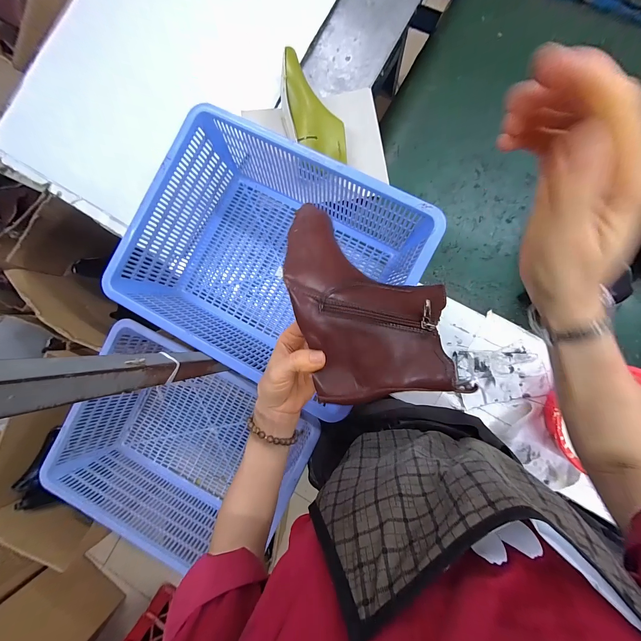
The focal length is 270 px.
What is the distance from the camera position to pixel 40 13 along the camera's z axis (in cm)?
70.3

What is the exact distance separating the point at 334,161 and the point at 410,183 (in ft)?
0.900

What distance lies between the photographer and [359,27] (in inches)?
24.74

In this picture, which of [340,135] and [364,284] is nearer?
[364,284]

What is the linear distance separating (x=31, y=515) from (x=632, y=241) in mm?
1639

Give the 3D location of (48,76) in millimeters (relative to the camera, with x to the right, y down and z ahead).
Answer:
(-683, -612, 688)

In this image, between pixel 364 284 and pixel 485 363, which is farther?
pixel 485 363

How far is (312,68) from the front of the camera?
2.072ft

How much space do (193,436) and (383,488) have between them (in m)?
0.597

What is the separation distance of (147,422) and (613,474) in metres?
0.842

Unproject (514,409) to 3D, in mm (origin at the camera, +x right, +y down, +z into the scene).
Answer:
(378, 174, 534)

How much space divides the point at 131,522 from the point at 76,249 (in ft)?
3.574

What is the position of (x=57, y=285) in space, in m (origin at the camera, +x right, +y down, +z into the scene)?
(-1.017, -0.136, 1.058)

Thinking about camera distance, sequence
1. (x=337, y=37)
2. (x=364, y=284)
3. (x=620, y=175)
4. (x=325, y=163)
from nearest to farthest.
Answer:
(x=620, y=175) → (x=364, y=284) → (x=325, y=163) → (x=337, y=37)

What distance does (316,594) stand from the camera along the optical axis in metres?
0.190

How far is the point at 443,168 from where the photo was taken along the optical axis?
2.028ft

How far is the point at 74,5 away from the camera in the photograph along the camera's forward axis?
666 mm

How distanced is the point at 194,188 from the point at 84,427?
0.549 m

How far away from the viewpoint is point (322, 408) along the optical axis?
42.9 cm

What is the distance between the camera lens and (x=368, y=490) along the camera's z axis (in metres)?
0.250

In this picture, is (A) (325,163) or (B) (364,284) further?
(A) (325,163)

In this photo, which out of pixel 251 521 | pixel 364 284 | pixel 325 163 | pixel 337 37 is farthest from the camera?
pixel 337 37

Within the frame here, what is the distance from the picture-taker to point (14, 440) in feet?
2.964
